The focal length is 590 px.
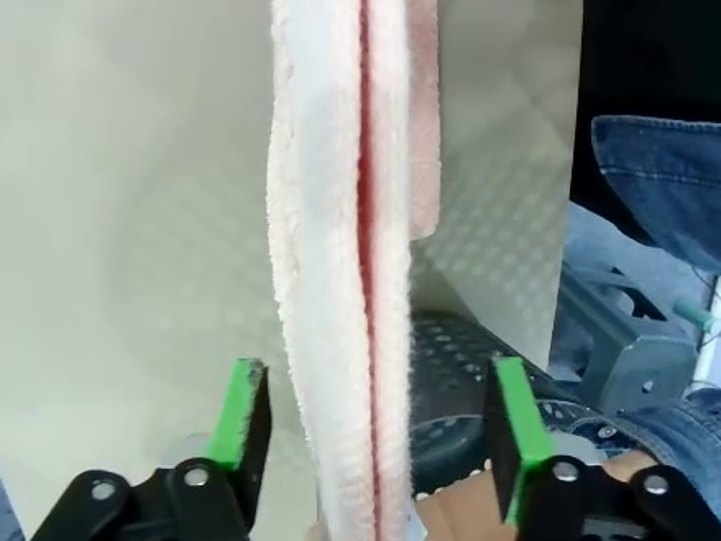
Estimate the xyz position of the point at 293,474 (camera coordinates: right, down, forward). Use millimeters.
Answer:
(-71, 216, 601)

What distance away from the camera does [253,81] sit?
45.8cm

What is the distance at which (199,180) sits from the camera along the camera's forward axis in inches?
18.84

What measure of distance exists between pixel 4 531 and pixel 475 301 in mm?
1956

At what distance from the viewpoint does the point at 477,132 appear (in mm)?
506

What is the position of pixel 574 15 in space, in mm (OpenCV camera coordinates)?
(196, -230, 483)

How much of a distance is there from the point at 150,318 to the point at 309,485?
251 millimetres

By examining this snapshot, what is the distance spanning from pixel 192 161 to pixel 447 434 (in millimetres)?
379

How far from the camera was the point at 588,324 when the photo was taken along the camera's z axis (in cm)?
135.2

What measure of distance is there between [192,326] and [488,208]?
0.290m

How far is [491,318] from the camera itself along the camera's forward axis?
576 millimetres

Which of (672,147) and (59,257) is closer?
(672,147)

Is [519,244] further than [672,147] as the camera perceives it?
Yes

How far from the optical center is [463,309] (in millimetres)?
566

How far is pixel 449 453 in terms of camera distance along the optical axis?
608 millimetres

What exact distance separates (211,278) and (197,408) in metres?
0.137

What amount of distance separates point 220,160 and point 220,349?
0.573ft

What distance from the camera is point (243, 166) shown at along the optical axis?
1.582ft

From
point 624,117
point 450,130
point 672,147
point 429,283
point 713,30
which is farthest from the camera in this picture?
point 429,283

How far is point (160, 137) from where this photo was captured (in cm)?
46.0

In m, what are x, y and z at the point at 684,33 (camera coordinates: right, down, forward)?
(0.238, -0.170, 0.365)

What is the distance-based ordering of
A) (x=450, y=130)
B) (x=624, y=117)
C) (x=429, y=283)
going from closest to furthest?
(x=624, y=117) → (x=450, y=130) → (x=429, y=283)

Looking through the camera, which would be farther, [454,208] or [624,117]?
[454,208]
